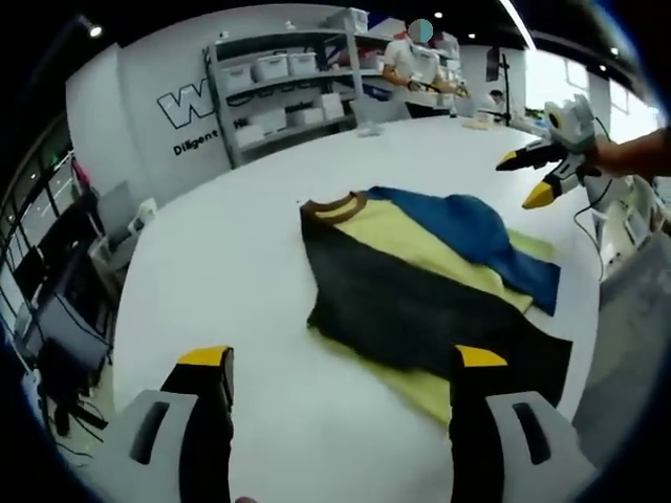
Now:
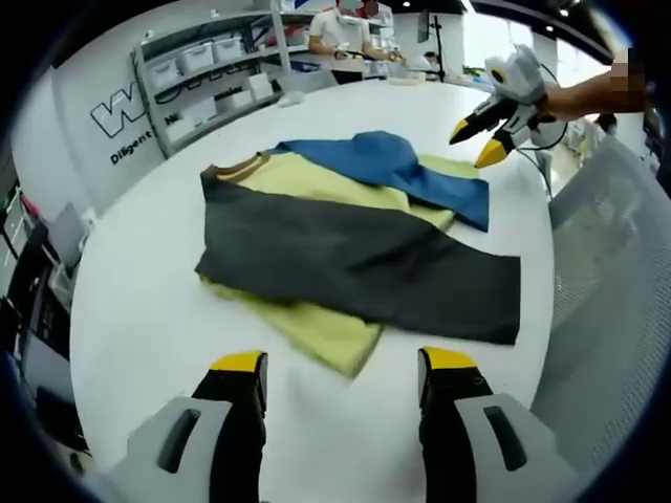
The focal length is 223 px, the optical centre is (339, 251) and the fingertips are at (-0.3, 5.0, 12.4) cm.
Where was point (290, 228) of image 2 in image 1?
[406, 299]
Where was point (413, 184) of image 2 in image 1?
[505, 266]
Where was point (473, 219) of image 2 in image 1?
[545, 304]
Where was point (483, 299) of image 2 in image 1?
[541, 376]
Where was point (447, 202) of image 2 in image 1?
[530, 288]
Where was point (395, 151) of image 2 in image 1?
[490, 226]
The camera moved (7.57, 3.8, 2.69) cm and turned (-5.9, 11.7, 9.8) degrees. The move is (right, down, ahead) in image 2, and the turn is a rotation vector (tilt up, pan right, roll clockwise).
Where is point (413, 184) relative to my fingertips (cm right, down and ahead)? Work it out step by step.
In image 1: (505, 266)
Lens distortion: noticeable, but triangulation still works here
With the camera's turn undone = (505, 266) rotated by (5.9, -11.7, -9.8) degrees = (442, 221)
Parallax in y = 221 − 184 = 37 px
Pixels from centre = 221 − 251 = -30 px
Depth = (focal length × move down − pixels from centre × move ahead) / parallax = (223 × 3.8 − (-30) × 2.69) / 37 = (847.4 − (-80.7)) / 37 = 928.1 / 37 = 25.1 cm
Right of the camera ≈ 8.9 cm
Down from the camera ≈ -8.0 cm
Offset = (right, down, depth) − fingertips = (8.9, -8.0, 25.1) − (-0.3, 5.0, 12.4) = (9.2, -13.0, 12.7) cm
Would the fingertips close on that exact spot? no
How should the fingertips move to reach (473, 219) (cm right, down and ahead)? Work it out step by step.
In image 1: (545, 304)
Lens distortion: too large to triangulate
Depth ≈ 20.0 cm
Right of the camera ≈ 13.9 cm
Down from the camera ≈ -3.3 cm
Offset = (right, down, depth) − fingertips = (13.9, -3.3, 20.0) − (-0.3, 5.0, 12.4) = (14.2, -8.3, 7.6) cm
Would the fingertips close on that exact spot? no
